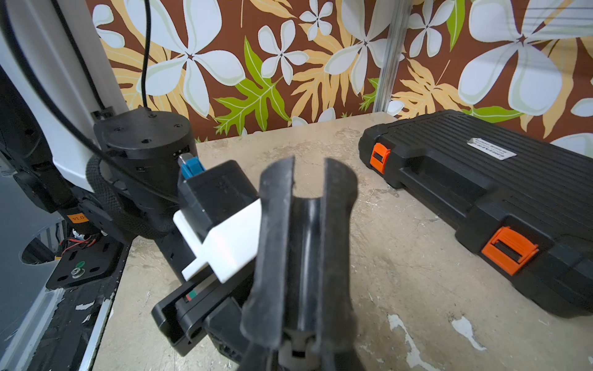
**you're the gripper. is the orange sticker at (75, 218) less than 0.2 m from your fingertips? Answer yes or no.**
no

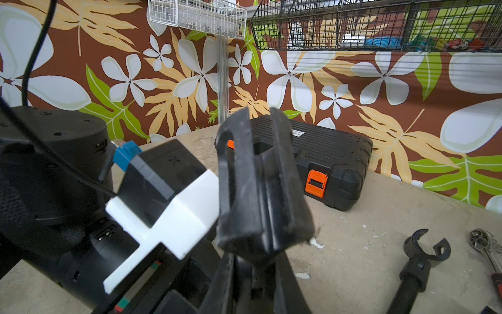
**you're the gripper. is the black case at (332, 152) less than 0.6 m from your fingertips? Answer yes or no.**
yes

